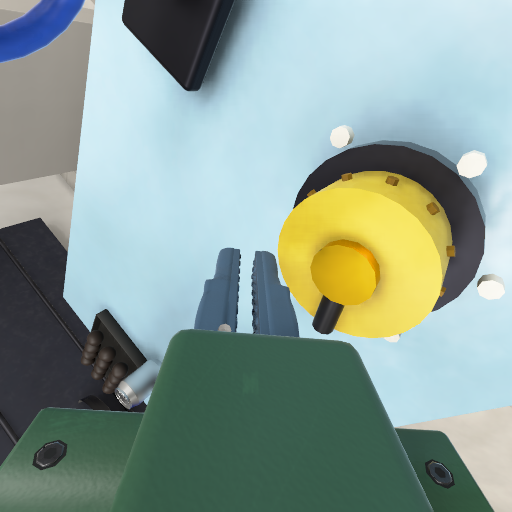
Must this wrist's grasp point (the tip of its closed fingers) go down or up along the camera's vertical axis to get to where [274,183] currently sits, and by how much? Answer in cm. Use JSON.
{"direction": "up", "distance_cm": 7.4}

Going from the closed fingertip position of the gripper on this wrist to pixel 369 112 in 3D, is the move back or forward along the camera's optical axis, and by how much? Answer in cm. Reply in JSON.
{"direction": "forward", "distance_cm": 5.0}

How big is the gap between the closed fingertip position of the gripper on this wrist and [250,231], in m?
0.166

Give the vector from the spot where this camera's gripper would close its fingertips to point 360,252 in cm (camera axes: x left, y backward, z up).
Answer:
(-5.7, 1.9, 0.6)

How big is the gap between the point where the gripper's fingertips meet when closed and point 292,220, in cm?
3.7

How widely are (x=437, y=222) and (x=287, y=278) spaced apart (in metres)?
0.089

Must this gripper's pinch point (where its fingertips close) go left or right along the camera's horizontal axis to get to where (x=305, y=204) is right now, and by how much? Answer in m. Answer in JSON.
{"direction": "right", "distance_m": 0.033}

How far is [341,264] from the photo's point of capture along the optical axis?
0.516 ft

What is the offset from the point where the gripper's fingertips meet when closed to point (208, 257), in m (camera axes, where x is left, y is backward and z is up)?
(0.056, -0.224, 0.002)

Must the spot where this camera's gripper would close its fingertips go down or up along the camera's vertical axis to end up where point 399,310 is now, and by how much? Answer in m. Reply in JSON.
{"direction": "down", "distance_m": 0.025}

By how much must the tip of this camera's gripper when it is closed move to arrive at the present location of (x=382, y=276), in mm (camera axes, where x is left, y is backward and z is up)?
(-71, 12, -7)

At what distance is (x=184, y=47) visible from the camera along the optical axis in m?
0.252

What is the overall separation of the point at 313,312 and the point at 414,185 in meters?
0.094

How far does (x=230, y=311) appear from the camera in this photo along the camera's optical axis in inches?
4.34

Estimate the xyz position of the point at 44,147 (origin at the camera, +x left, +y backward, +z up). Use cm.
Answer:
(57.3, -81.7, 29.4)

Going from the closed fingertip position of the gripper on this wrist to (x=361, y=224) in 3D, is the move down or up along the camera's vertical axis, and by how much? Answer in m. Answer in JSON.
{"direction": "up", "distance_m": 0.020}

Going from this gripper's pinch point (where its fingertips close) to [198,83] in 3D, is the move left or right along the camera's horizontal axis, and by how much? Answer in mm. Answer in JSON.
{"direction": "left", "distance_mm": 46}

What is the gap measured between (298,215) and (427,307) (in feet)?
0.265

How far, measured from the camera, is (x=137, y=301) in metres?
0.567

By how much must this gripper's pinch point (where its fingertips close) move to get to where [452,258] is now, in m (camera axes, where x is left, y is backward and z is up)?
(-0.119, -0.006, 0.003)
